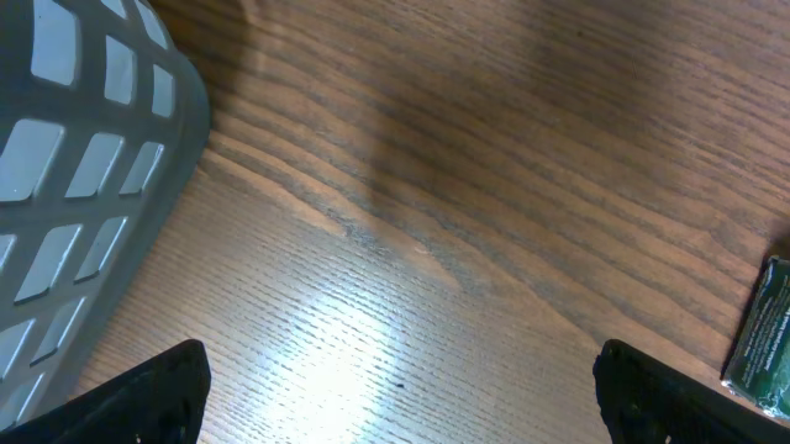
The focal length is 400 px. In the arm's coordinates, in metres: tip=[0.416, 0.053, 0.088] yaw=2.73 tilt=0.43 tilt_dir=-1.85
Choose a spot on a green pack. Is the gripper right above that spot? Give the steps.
Green pack: pixel (756, 380)
Going straight down, the gripper lands at: (409, 286)
Offset right in the picture: about 0.150 m
Offset up in the picture: about -0.035 m
Picture right, in the arm's axes = (cos(yaw), sin(yaw)) = (cos(2.73), sin(2.73)) = (-0.916, 0.400)
Picture up, in the arm's axes = (-sin(yaw), cos(yaw)) = (-0.400, -0.916)
Move = offset right * picture right + offset up * picture up = 0.150 * (-0.916, 0.400) + (-0.035) * (-0.400, -0.916) = (-0.123, 0.092) m
New position = tip + move = (0.416, 0.053) + (-0.123, 0.092) = (0.293, 0.145) m
Distance to move = sqrt((-0.123)^2 + 0.092^2) = 0.154 m
Lined up (within 0.02 m)? 0.154 >= 0.02, so no
